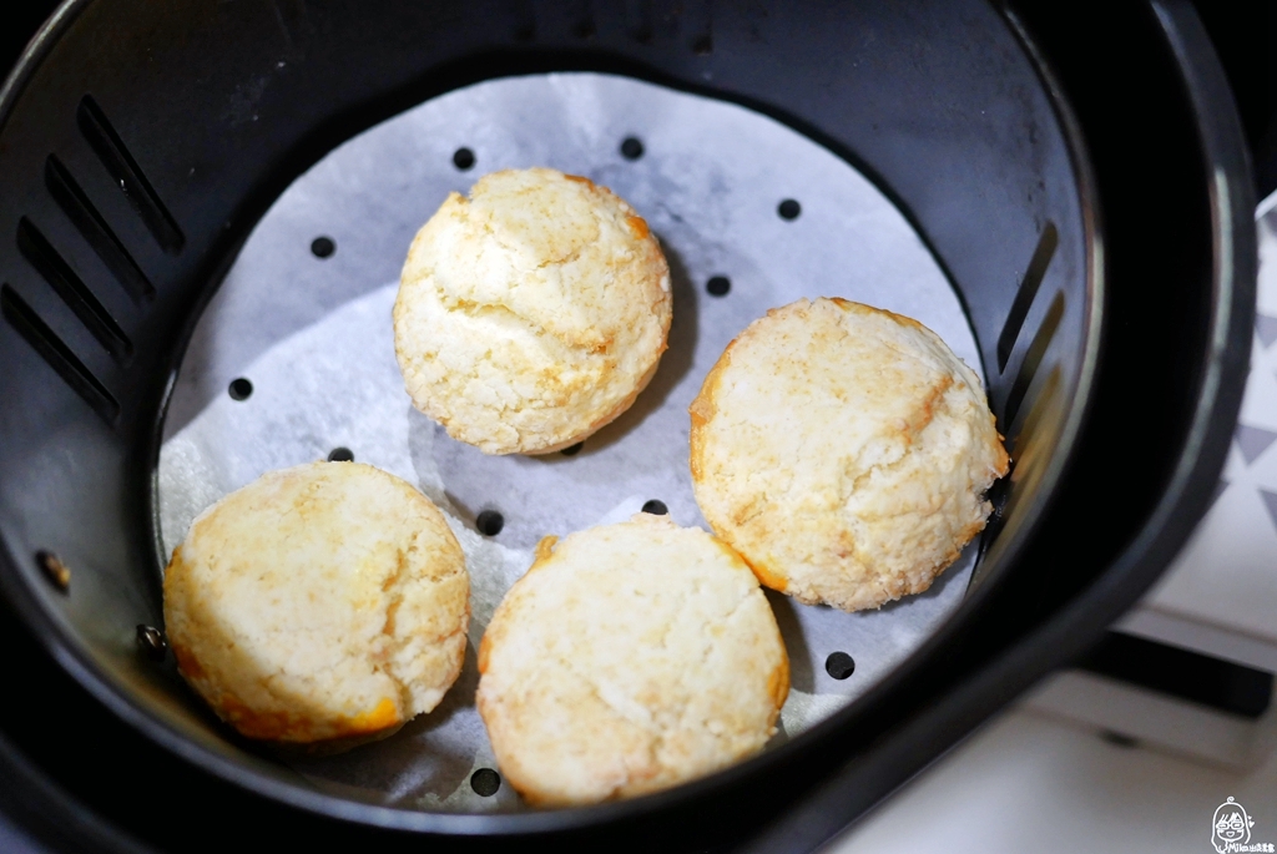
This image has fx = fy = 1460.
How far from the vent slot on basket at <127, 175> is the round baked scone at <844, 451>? 16 centimeters
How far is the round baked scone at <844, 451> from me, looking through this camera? 28 centimeters
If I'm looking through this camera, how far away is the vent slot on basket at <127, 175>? 31 centimeters
